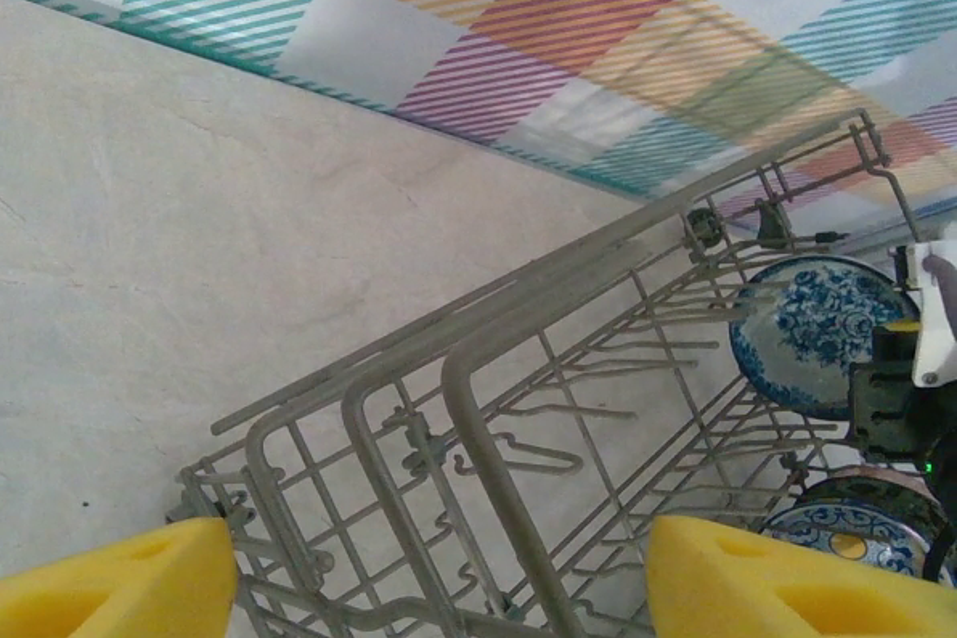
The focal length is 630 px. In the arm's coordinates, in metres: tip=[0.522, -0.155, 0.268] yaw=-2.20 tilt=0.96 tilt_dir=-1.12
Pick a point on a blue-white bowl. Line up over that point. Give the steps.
Blue-white bowl: pixel (798, 343)
Going straight down, the gripper lands at: (137, 549)
Error right in the image ≈ 0.363 m
Error up in the image ≈ 0.125 m
Image right, in the arm's axes = (cos(yaw), sin(yaw)) = (cos(-2.20), sin(-2.20)) = (-0.589, -0.808)
Image up, in the arm's axes = (-sin(yaw), cos(yaw)) = (0.808, -0.589)
Move = error right × image right + error up × image up = 0.363 × (-0.589, -0.808) + 0.125 × (0.808, -0.589) = (-0.113, -0.367) m
New position = tip + move = (0.522, -0.155) + (-0.113, -0.367) = (0.409, -0.522) m
Distance to move = √((-0.113)² + (-0.367)²) = 0.384 m
Lined up already (within 0.02 m)? 0.384 ≥ 0.02, so no
